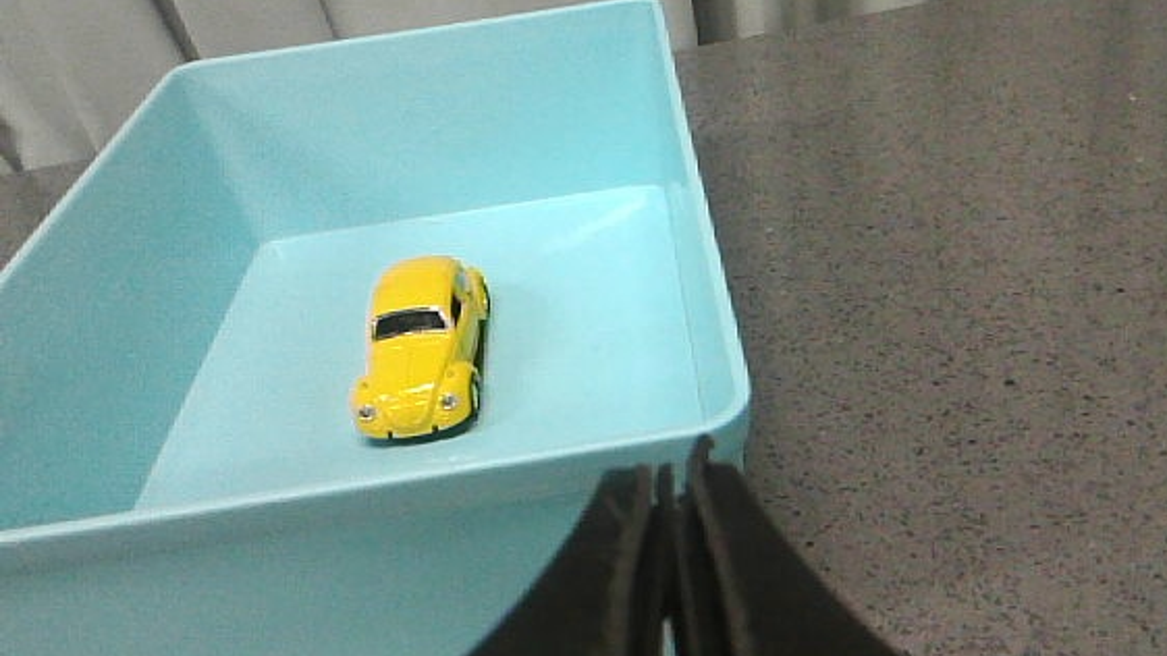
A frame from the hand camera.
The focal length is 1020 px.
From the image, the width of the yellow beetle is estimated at 4 cm.
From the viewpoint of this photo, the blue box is 25 cm away.
